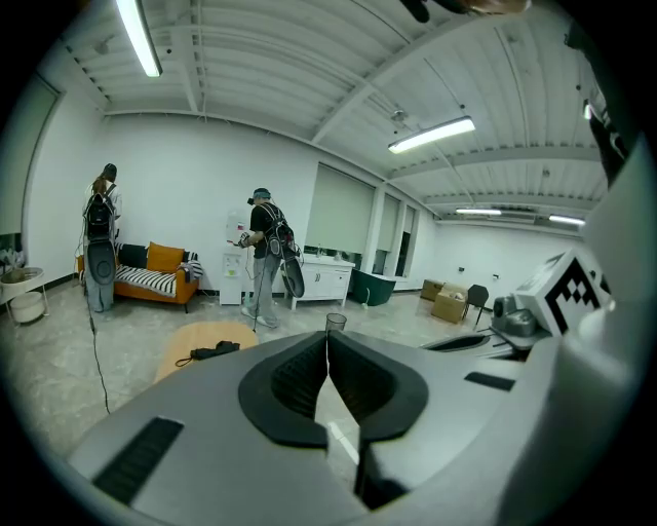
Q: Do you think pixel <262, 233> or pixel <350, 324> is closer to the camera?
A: pixel <262, 233>
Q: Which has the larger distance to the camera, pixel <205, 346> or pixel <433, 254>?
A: pixel <433, 254>
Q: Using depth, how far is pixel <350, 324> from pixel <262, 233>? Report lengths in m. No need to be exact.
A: 1.6
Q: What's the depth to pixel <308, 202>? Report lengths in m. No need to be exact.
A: 2.6
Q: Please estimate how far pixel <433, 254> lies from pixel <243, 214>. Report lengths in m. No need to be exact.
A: 5.8
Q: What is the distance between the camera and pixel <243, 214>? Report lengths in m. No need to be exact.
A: 1.9
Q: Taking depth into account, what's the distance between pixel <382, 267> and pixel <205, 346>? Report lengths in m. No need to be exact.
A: 4.2
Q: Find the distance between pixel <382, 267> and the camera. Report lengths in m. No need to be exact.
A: 4.2
